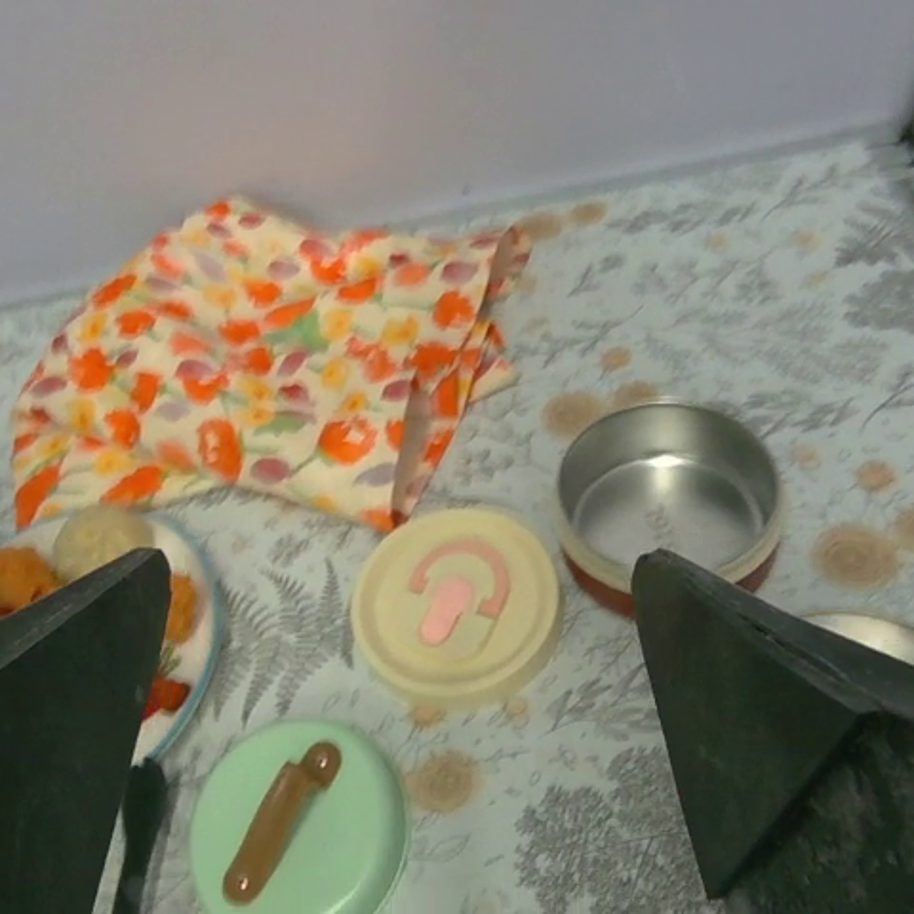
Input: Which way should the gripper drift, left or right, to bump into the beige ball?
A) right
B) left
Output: B
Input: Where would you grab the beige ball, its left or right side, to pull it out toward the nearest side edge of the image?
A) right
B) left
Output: B
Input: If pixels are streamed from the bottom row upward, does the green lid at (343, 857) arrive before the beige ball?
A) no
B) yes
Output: B
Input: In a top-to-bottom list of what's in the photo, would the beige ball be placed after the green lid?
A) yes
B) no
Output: B
